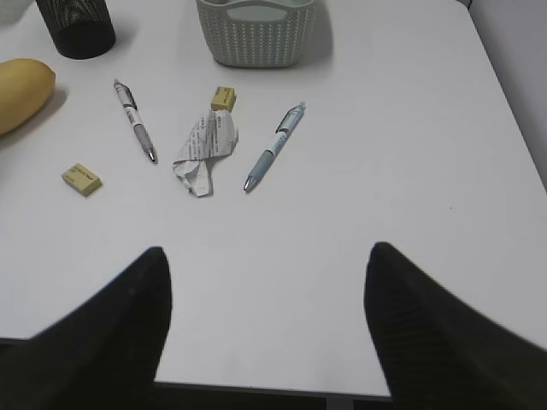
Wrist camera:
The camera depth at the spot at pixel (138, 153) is 17.5 inches.
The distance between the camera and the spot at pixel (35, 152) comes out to 17.4 inches.
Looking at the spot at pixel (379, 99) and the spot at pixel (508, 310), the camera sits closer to the spot at pixel (508, 310).
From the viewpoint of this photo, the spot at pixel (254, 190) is 16.4 inches away.
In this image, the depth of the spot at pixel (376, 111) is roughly 19.4 inches.
